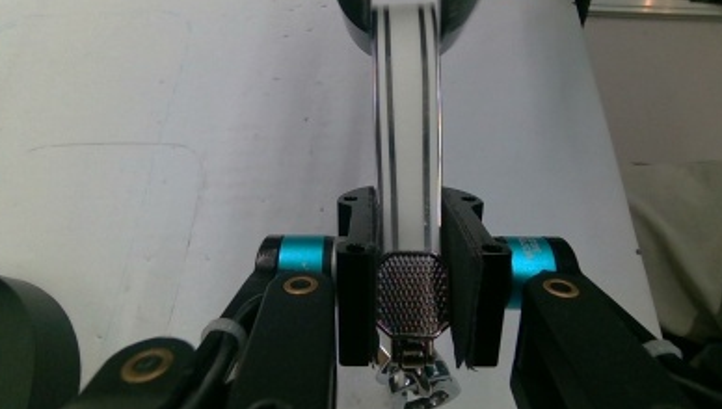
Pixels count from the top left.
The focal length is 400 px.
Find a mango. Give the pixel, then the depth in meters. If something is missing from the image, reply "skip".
skip
